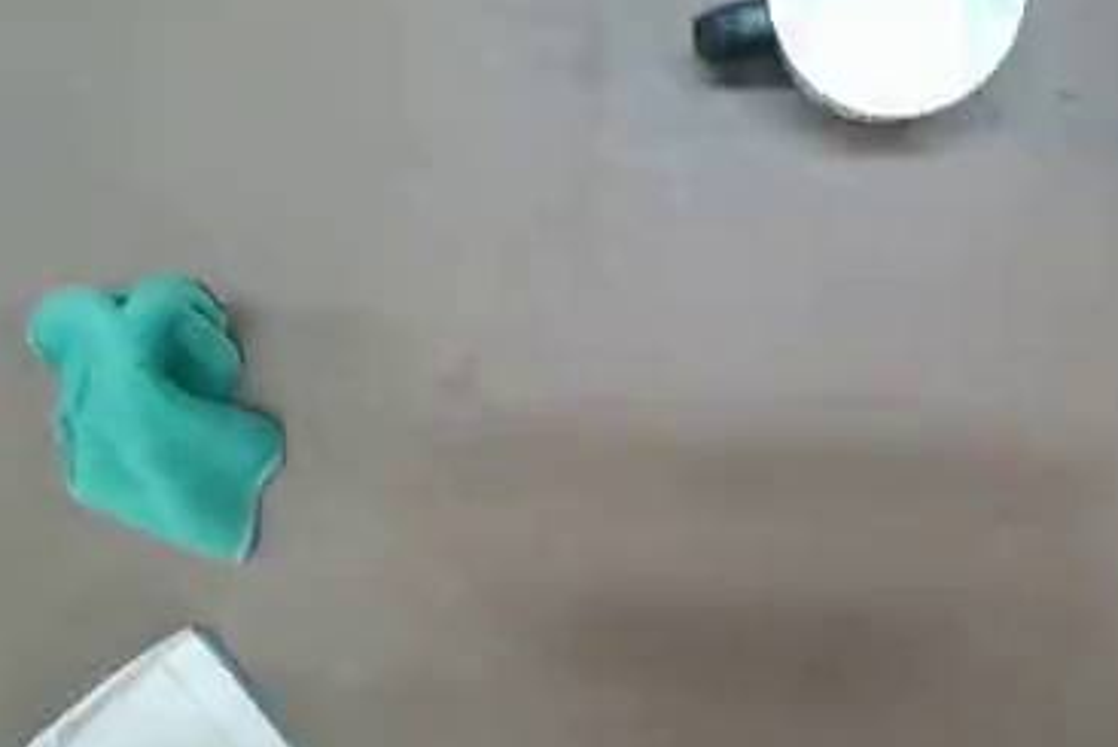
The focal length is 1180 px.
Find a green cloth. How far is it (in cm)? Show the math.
Location: (166, 458)
Edge pixels: (130, 288), (198, 550)
Apparent size = √((198 − 130)² + (550 − 288)²) = 271 px
Real size ≈ 12.0 cm
Distance = focal length × real size / apparent size = 1180 × 12.0 / 271 = 52.3 cm
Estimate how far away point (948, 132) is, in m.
0.53
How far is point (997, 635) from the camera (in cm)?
57.6
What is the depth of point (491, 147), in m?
0.53
